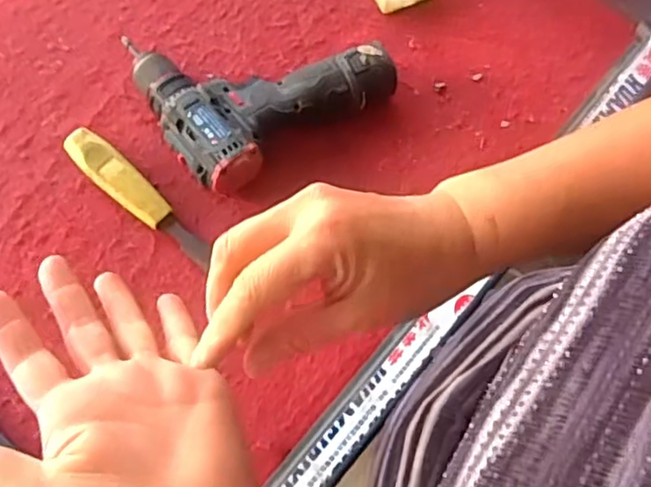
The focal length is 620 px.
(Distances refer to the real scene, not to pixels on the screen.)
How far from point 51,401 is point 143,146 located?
329 mm

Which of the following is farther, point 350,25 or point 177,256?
point 350,25

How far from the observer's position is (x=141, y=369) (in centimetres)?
29.9

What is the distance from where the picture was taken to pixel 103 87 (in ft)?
1.908

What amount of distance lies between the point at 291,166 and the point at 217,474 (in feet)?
1.053

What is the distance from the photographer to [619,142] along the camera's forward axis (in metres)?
0.305

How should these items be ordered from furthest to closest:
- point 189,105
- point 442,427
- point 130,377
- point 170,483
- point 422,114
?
point 422,114 → point 189,105 → point 442,427 → point 130,377 → point 170,483

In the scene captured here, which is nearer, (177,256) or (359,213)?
(359,213)

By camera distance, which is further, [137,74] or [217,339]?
[137,74]

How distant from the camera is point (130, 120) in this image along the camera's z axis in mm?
569

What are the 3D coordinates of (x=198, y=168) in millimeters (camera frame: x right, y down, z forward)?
(-105, -63, 511)

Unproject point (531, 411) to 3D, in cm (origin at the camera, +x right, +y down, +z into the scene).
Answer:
(6.1, 5.0, 18.6)

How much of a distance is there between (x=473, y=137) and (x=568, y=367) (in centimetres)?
41.8

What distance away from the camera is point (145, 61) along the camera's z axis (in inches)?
21.58

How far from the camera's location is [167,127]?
52.3cm

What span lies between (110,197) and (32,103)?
127 mm

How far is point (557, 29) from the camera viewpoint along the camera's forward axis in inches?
24.73

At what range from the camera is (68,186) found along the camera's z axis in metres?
0.546

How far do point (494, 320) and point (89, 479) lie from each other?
239 millimetres

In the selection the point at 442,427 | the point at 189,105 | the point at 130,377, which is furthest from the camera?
the point at 189,105

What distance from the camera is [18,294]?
20.18 inches

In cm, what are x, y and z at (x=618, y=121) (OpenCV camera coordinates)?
(15.1, -6.3, 31.6)

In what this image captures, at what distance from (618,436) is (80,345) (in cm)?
24.1
